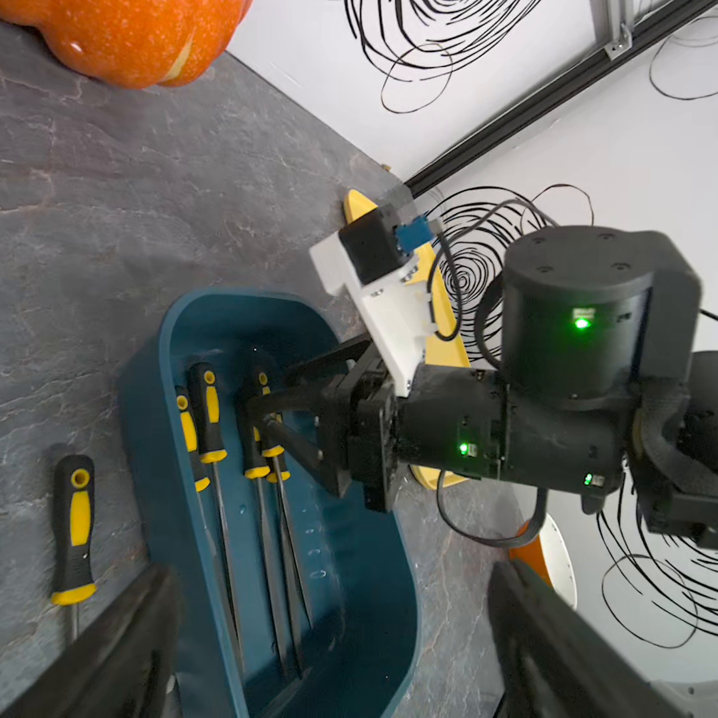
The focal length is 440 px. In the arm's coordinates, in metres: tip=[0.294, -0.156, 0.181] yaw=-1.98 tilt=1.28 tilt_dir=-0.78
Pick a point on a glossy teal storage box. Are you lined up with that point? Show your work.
Glossy teal storage box: pixel (223, 326)
Going straight down, the gripper lands at: (18, 626)
Gap right in the picture ≈ 0.055 m
Gap up in the picture ≈ 0.167 m
Picture right, in the arm's axes = (cos(yaw), sin(yaw)) = (cos(-1.98), sin(-1.98)) = (-0.398, -0.917)
Picture up, in the arm's axes = (-sin(yaw), cos(yaw)) = (0.917, -0.398)
Move = gap right * picture right + gap up * picture up = 0.055 * (-0.398, -0.917) + 0.167 * (0.917, -0.398) = (0.131, -0.117) m
Target = tip + move = (0.294, -0.156) + (0.131, -0.117) = (0.425, -0.273) m
Distance to move = sqrt(0.131^2 + (-0.117)^2) = 0.176 m
Lined up (within 0.02 m)? 0.176 >= 0.02, so no
